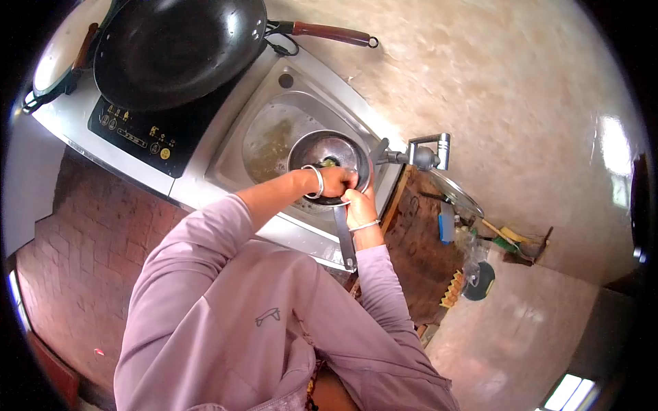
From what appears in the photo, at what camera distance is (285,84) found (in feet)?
1.450

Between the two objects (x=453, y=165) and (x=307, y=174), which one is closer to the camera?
(x=307, y=174)

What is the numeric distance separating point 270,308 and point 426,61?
52.2 centimetres

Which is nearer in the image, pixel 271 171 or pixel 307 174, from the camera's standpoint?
pixel 307 174

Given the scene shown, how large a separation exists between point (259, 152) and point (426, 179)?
2.325 ft

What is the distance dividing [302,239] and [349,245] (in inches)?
8.34

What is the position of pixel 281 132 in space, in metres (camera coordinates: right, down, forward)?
(-0.131, -0.223, 0.583)

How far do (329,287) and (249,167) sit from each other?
0.404m

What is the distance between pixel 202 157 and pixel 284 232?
288 mm

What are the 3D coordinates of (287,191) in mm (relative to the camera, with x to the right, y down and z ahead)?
(-56, -25, 303)

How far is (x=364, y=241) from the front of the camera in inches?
14.37

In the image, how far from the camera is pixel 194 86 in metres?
0.282

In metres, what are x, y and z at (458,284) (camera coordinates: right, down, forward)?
(1.050, 0.602, 1.357)

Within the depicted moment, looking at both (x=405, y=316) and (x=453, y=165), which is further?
(x=453, y=165)

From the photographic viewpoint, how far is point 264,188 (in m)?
0.278

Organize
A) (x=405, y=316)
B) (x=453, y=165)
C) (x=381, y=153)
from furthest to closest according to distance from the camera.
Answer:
(x=453, y=165), (x=381, y=153), (x=405, y=316)

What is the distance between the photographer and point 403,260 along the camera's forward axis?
87.3 centimetres

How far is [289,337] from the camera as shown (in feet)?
0.630

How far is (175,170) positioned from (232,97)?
0.673ft

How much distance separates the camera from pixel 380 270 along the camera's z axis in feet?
1.140

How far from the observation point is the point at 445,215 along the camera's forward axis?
0.899 meters

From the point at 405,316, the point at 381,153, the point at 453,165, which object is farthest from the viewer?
the point at 453,165

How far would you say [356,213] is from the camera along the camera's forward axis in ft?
1.212
